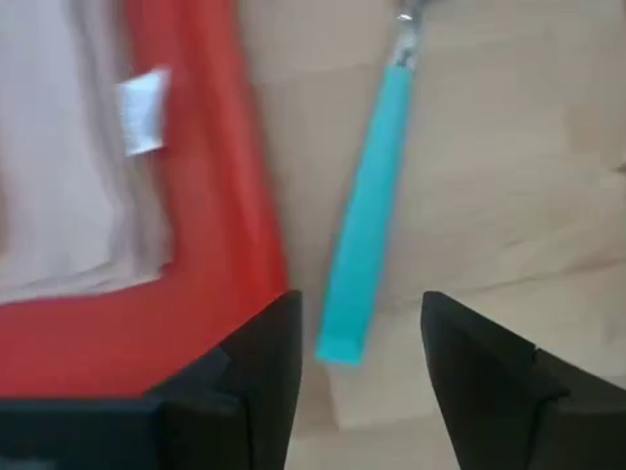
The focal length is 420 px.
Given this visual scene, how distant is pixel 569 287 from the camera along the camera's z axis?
164 millimetres

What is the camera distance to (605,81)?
156mm

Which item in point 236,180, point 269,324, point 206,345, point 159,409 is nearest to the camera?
point 159,409

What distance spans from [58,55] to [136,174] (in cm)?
5.1

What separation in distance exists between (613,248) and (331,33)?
0.452ft

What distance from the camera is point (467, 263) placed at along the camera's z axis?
0.17 metres

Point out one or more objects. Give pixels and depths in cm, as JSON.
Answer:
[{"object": "teal-handled spoon", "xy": [365, 235], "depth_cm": 15.8}]

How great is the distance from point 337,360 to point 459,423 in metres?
0.08

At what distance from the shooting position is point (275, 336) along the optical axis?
76mm

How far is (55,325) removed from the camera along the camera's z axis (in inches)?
6.83

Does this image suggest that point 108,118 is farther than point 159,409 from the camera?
Yes

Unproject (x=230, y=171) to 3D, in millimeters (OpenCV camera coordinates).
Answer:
(-29, -22, 152)

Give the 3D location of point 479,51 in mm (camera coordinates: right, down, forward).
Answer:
(63, -69, 157)

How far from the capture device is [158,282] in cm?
16.9

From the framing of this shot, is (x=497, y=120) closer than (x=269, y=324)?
No

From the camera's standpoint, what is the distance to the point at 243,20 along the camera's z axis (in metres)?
0.16

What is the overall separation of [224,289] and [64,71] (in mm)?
98

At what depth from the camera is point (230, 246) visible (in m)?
0.17
